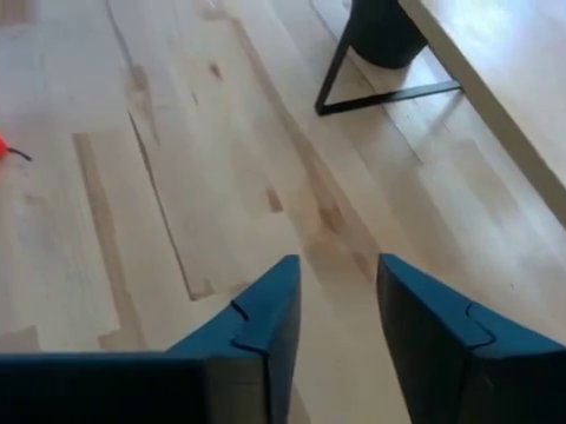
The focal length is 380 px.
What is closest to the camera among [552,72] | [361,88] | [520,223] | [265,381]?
[265,381]

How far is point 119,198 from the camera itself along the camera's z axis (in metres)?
0.284

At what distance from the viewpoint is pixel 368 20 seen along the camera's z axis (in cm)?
36.7

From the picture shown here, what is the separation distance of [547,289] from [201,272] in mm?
286

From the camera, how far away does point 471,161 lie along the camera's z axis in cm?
36.4

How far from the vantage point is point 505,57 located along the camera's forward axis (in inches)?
8.07

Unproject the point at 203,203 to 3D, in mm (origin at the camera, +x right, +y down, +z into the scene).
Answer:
(-59, -7, 294)

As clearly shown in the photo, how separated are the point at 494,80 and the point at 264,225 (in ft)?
0.587

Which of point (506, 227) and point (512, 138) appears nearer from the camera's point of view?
point (512, 138)

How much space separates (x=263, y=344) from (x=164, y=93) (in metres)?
0.316

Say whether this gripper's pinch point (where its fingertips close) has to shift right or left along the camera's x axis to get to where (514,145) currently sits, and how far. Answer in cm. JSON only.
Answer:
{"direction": "right", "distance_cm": 9.8}

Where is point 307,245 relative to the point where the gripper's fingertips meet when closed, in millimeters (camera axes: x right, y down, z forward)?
(0, 8, 184)

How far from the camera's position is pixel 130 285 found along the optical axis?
258 millimetres

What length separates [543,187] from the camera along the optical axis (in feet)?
0.582

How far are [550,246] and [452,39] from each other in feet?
0.772

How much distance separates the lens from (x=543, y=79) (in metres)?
0.202

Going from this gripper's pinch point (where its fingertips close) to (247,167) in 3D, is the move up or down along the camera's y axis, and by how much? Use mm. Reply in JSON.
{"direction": "up", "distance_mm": 54}

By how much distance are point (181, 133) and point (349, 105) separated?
16.0cm

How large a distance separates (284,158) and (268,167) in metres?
0.018

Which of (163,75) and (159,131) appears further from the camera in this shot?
(163,75)

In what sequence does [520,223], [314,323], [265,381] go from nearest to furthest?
[265,381], [314,323], [520,223]

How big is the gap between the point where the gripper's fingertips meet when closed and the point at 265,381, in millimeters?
52

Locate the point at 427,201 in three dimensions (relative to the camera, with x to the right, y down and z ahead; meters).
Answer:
(0.128, -0.009, 0.331)

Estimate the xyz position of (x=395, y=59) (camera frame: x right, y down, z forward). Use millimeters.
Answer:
(118, -160, 392)

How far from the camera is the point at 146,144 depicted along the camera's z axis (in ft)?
1.013

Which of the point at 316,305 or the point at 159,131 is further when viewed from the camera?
the point at 159,131

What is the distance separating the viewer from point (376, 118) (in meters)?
0.368
